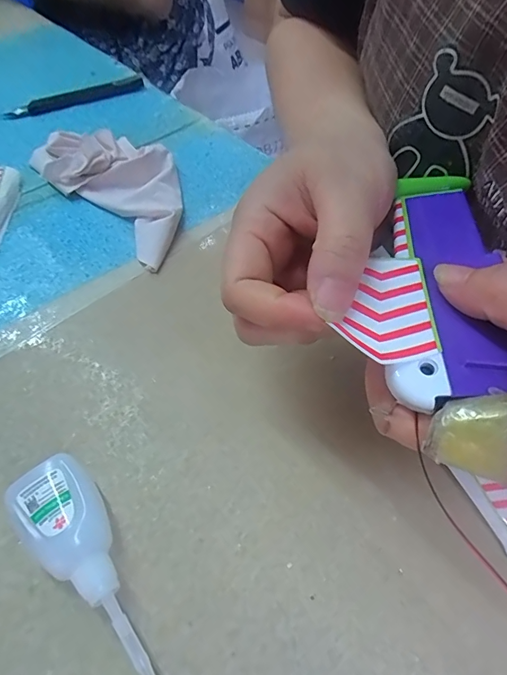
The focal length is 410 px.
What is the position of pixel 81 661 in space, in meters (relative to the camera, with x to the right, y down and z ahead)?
(-0.070, 0.133, 0.167)

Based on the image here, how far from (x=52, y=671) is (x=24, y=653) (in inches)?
0.57

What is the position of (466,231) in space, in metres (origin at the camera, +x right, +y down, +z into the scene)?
(0.097, -0.048, 0.184)

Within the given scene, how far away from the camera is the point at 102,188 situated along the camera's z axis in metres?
0.342

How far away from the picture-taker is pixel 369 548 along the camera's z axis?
192 millimetres

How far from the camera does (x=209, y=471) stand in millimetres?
211

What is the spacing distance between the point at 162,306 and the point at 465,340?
188 millimetres

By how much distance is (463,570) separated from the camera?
187 mm

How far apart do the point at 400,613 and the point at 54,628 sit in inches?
5.87

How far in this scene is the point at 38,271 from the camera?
0.295m

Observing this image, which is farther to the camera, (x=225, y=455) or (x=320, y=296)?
(x=225, y=455)

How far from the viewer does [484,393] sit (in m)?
0.139

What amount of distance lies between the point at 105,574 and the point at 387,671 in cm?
12.3

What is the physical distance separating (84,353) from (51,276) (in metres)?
0.077

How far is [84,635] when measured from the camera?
0.565 ft

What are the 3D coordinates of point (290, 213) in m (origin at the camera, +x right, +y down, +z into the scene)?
(0.016, -0.053, 0.176)

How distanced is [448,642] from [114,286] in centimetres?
27.0

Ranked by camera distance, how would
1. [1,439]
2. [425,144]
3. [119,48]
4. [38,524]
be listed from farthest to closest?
1. [119,48]
2. [1,439]
3. [425,144]
4. [38,524]

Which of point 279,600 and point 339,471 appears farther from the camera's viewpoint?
point 339,471

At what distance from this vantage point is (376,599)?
0.180 meters

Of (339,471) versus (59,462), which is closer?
(59,462)

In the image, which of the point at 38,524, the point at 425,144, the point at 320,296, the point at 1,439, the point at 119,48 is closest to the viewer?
the point at 320,296

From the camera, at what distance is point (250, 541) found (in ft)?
0.633
